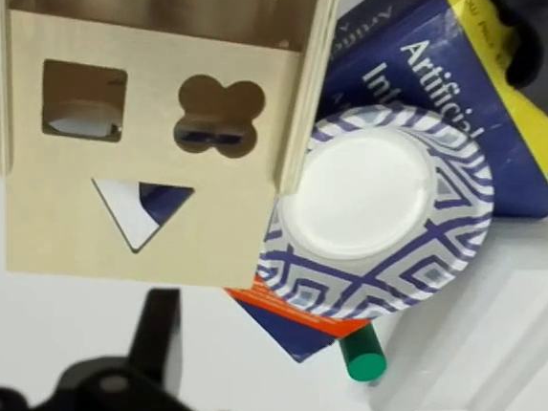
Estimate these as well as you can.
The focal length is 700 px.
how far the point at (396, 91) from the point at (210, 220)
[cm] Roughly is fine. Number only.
15
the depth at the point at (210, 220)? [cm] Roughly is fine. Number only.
34
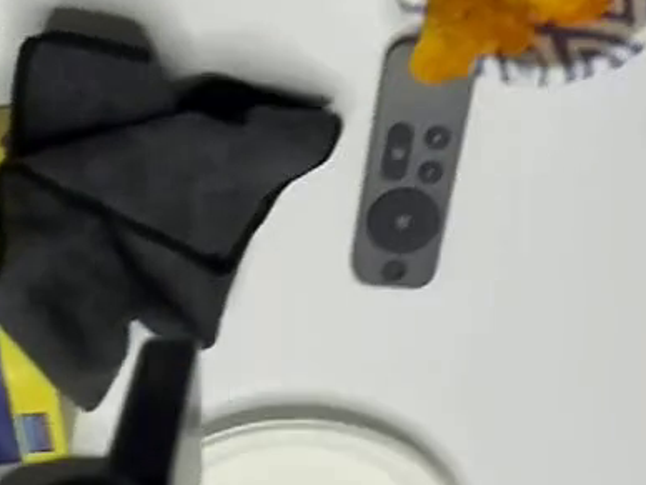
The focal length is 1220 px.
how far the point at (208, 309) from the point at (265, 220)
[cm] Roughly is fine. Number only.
5
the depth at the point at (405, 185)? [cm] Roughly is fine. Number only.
63
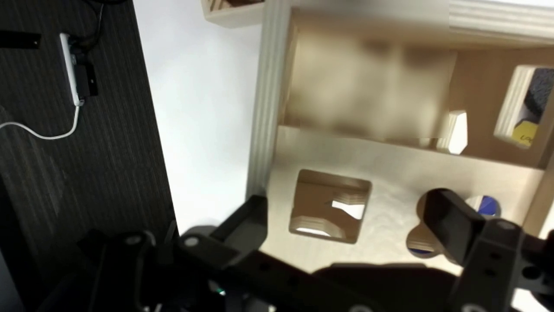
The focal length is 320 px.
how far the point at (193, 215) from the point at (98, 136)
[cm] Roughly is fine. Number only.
104
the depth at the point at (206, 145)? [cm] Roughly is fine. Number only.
30
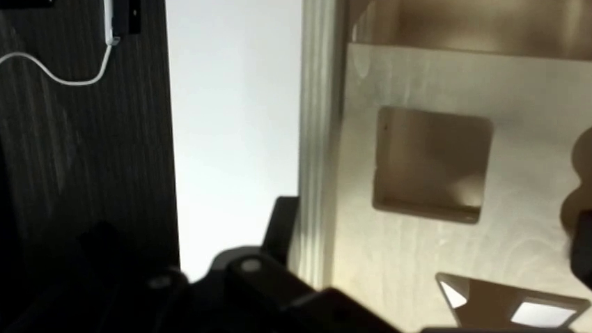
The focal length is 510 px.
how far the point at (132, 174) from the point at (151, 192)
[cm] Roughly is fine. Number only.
7
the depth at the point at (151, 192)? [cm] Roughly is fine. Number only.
141
